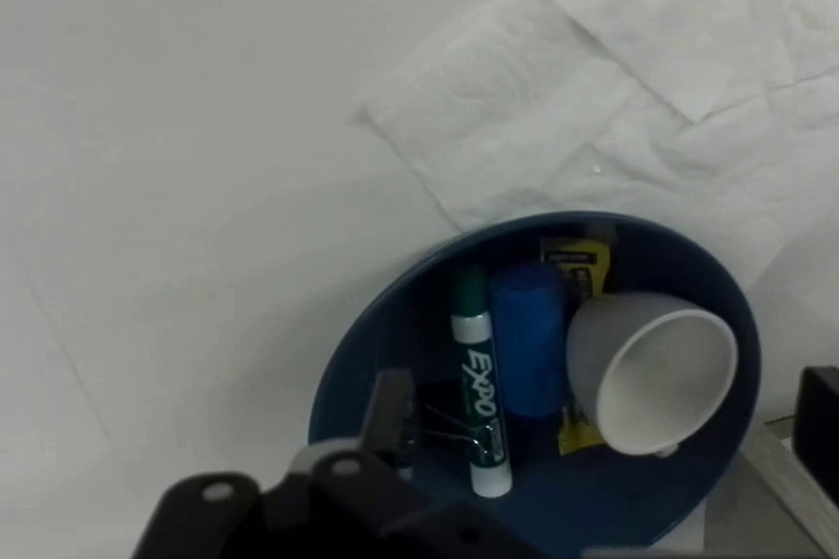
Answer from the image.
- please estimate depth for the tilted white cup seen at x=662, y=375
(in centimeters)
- Roughly 28.8cm from the viewpoint.
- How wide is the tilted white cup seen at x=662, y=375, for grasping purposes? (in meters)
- 0.066m or so.
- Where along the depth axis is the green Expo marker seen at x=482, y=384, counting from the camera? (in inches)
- The camera is 12.0in from the green Expo marker seen at x=482, y=384.
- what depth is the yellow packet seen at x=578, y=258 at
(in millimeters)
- 298mm.
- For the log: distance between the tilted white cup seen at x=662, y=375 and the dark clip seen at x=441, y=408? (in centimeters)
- Around 10.0cm, point to point.
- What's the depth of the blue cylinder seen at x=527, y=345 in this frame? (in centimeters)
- Roughly 30.0cm from the viewpoint.
